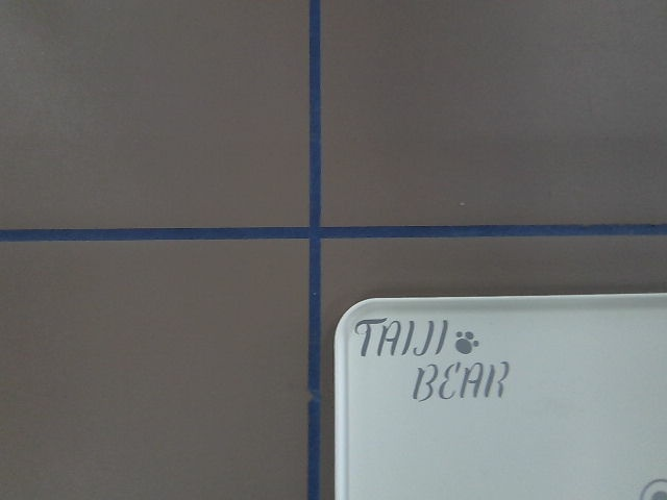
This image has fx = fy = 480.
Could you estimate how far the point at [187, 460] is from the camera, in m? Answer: 0.39 meters
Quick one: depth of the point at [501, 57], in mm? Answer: 436 millimeters
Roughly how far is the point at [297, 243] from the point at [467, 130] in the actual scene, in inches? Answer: 7 inches
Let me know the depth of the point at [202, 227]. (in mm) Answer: 414 millimeters
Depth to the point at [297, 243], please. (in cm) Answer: 41 centimeters
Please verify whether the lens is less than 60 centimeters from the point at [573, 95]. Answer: yes
